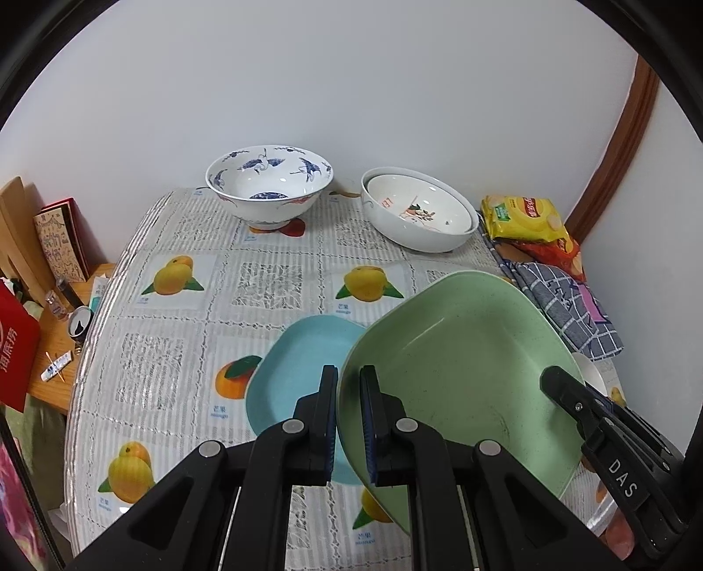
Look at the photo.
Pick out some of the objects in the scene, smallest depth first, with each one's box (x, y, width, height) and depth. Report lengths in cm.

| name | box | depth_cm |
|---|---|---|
| light blue plate | [245, 315, 120, 170] | 23.9 |
| white bowl | [205, 145, 128, 85] | 39.8 |
| yellow chip bag | [482, 195, 89, 48] | 41.7 |
| red snack bag | [512, 237, 74, 46] | 42.5 |
| white bowl | [362, 167, 117, 86] | 45.5 |

